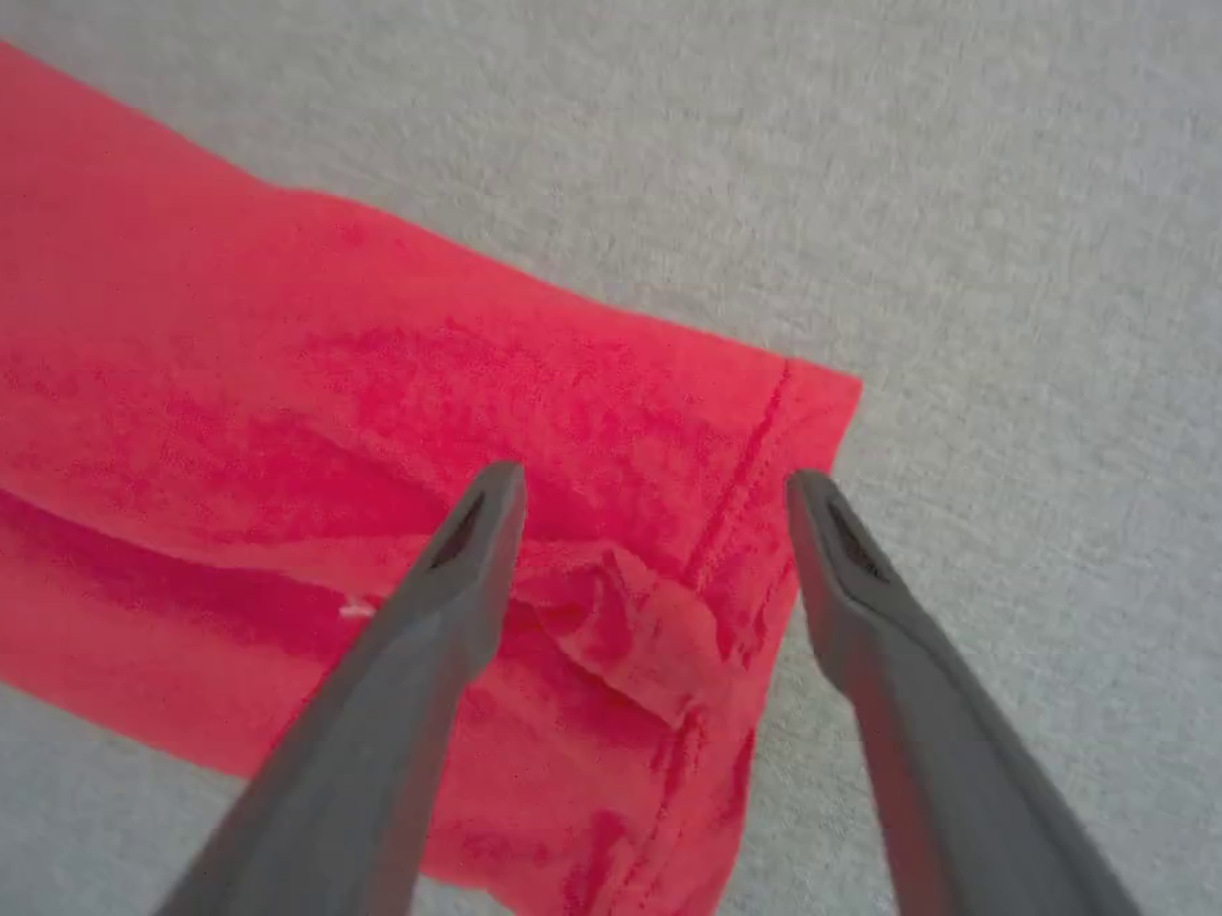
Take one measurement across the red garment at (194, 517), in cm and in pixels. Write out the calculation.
Physical size ≈ 13.3 cm
Endpoints: (107, 726), (328, 197)
Size in pixels = √((328 - 107)² + (726 - 197)²) = 573 px
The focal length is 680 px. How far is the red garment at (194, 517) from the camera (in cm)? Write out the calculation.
Depth = focal length × physical size / size in pixels = 680 × 13.3 / 573 = 15.8 cm
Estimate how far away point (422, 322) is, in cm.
15.4
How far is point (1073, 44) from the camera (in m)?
0.18
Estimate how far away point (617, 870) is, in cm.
13.9
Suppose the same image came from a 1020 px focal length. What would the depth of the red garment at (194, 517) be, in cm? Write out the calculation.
Depth = focal length × physical size / size in pixels = 1020 × 13.3 / 573 = 23.7 cm
